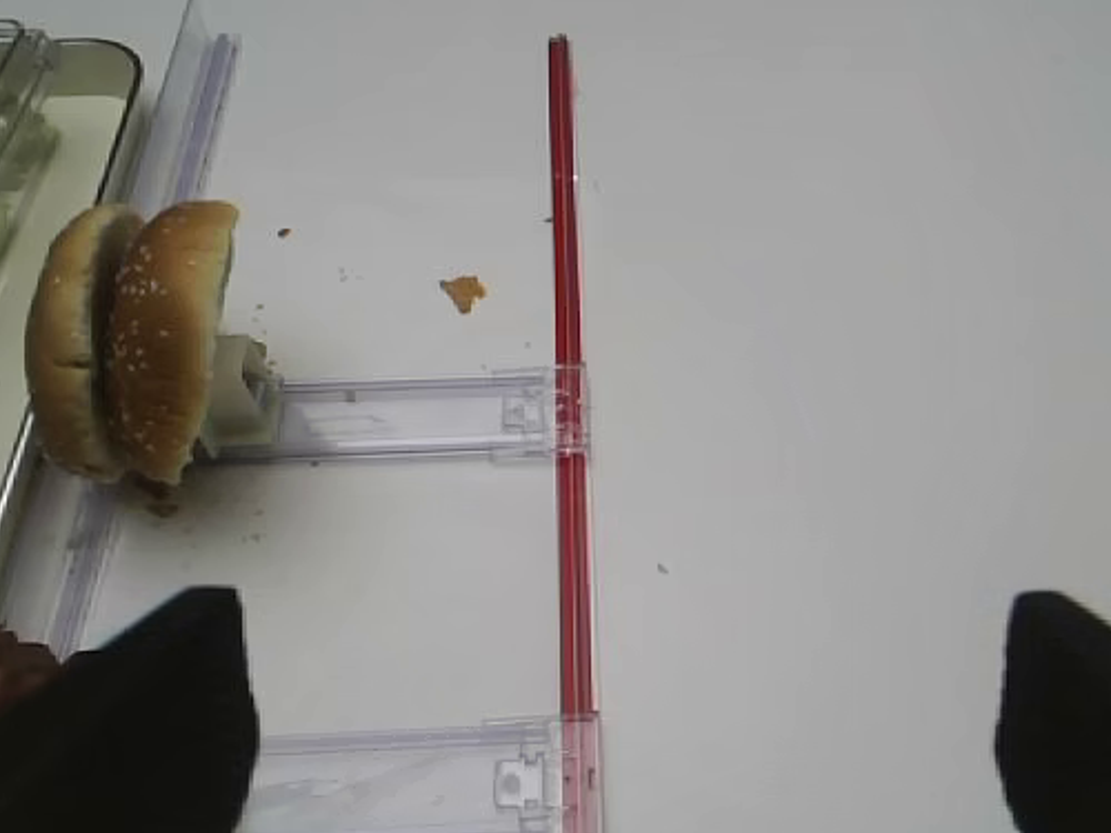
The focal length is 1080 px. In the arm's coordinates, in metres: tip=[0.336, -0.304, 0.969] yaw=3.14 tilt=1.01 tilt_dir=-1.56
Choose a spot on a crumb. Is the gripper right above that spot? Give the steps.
Crumb: at (458, 289)
Where the gripper would land: below the picture
Offset right in the picture ≈ -0.073 m
Offset up in the picture ≈ 0.248 m
Picture right, in the arm's axes = (cos(yaw), sin(yaw)) = (cos(3.14), sin(3.14)) = (-1.000, 0.002)
Picture up, in the arm's axes = (-sin(yaw), cos(yaw)) = (-0.002, -1.000)
Move = offset right × picture right + offset up × picture up = -0.073 × (-1.000, 0.002) + 0.248 × (-0.002, -1.000) = (0.073, -0.248) m
Goal = tip + move = (0.336, -0.304) + (0.073, -0.248) = (0.409, -0.552) m
Distance to move = √(0.073² + (-0.248)²) = 0.259 m
Lined up (within 0.02 m)? 0.259 ≥ 0.02, so no
